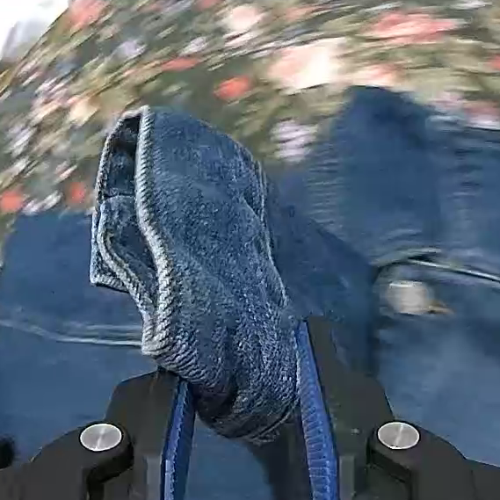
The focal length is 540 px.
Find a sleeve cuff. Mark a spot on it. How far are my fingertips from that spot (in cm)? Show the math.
Where the fingertips would meet: pixel (248, 340), depth ≈ 12.9 cm
Sleeve cuff: pixel (192, 250), depth ≈ 12.0 cm
Ahead = object depth - fingertip depth = 12.0 - 12.9 = -0.9 cm
Right of the fingertips ≈ -1.3 cm
Down from the fingertips ≈ -2.4 cm
Straight-line distance = √(ahead² + right² + down²) = √((-0.9)² + (-1.3)² + (-2.4)²) = 2.9 cm
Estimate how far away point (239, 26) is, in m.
0.523
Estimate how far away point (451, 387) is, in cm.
22.1
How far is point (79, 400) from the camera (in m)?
0.280
